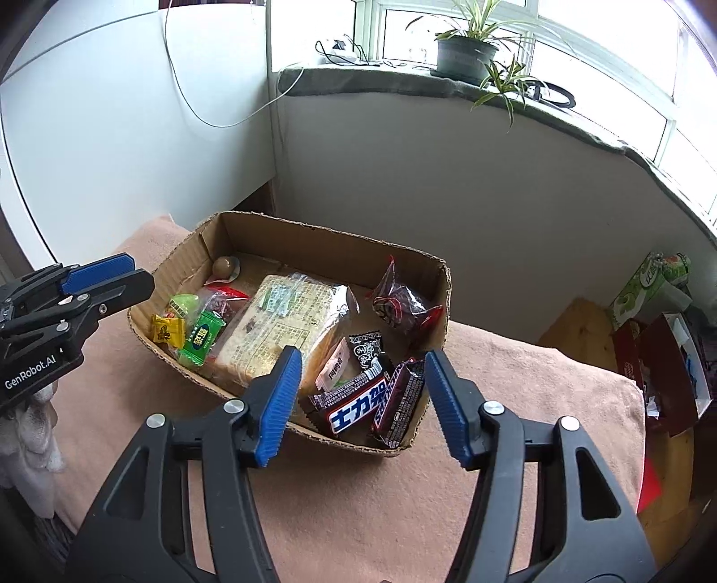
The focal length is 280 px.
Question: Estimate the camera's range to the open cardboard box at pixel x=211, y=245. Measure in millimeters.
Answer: 282

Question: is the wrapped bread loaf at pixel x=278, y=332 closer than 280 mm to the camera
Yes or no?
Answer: Yes

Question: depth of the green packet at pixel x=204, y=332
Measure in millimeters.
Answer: 207

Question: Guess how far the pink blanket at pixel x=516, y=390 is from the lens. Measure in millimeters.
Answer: 219

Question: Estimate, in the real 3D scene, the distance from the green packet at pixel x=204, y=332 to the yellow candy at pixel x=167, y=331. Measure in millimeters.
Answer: 46

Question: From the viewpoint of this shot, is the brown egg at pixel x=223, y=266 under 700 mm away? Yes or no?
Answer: Yes

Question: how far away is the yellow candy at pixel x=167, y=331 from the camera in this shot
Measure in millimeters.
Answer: 208

